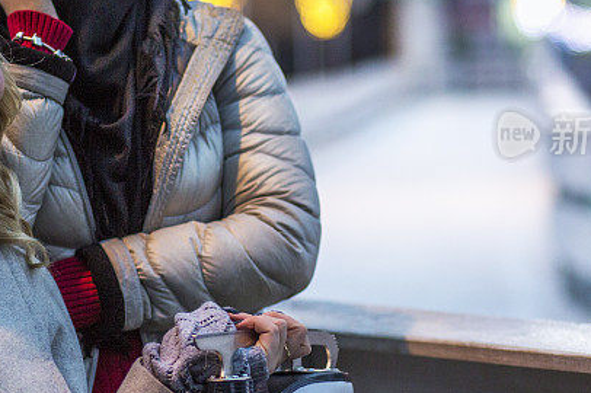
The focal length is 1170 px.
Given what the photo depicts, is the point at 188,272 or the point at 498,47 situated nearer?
the point at 188,272

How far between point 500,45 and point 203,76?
25490 mm

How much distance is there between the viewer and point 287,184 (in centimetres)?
230

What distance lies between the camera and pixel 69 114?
2.20 m

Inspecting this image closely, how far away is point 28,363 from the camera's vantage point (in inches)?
69.9

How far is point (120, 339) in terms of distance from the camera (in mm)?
2181

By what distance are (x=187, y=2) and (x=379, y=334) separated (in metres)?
0.84

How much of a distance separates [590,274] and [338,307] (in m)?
4.55

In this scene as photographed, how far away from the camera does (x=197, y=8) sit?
2390 mm

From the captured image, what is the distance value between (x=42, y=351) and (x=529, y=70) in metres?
18.4

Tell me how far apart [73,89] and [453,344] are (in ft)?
3.12

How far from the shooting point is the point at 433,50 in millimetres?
25485

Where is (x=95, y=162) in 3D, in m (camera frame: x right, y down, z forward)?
(-0.38, -0.07, 2.22)

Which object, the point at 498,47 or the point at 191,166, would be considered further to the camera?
the point at 498,47

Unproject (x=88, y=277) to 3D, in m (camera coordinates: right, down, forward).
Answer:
(-0.38, 0.15, 2.12)

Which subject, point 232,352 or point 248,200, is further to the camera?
point 248,200

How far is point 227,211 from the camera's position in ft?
7.74

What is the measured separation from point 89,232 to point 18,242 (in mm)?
302

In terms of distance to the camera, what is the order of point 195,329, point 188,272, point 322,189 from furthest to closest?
point 322,189 → point 188,272 → point 195,329

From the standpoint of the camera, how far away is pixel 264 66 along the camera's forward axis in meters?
2.39

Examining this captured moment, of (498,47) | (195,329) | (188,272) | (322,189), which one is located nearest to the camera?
(195,329)

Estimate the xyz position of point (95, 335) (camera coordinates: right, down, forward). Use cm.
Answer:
(-37, 26, 217)

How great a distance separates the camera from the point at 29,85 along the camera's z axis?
6.72 ft
